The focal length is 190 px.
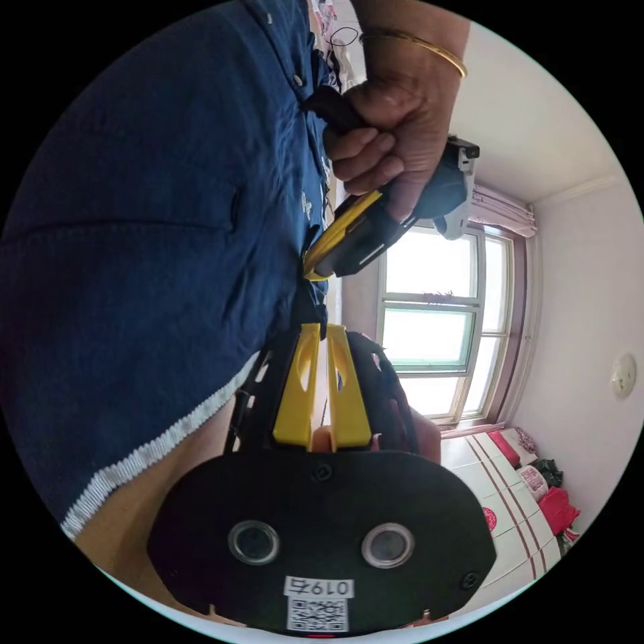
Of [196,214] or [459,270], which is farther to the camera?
[459,270]

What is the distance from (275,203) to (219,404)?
0.846 ft

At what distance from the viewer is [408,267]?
2.777 meters

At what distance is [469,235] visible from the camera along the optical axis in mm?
2407

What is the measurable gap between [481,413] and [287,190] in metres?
5.771

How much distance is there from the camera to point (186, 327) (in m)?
0.110

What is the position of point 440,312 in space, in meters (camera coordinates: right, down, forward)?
(2.047, -0.248, 2.932)

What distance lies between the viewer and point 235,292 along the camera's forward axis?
0.168 meters

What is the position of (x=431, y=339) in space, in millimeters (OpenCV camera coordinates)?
(1987, 250, 3135)

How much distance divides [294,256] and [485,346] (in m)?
4.371

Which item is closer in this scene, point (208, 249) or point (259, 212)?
point (208, 249)

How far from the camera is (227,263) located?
0.150m

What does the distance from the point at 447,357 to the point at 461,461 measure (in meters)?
2.274

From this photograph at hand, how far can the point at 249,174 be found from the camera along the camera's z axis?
0.148 metres

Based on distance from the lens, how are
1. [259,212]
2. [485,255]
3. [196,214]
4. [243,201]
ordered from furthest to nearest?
[485,255] > [259,212] > [243,201] > [196,214]

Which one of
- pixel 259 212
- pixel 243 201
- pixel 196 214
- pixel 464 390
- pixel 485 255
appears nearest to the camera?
pixel 196 214

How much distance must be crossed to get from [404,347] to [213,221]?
11.597 feet

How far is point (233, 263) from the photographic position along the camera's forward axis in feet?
0.520

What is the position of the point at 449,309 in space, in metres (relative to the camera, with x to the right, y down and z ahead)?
(2.165, -0.290, 2.824)

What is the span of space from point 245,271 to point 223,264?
0.038m

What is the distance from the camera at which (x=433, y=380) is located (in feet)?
11.006

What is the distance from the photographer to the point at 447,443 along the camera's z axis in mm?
3129
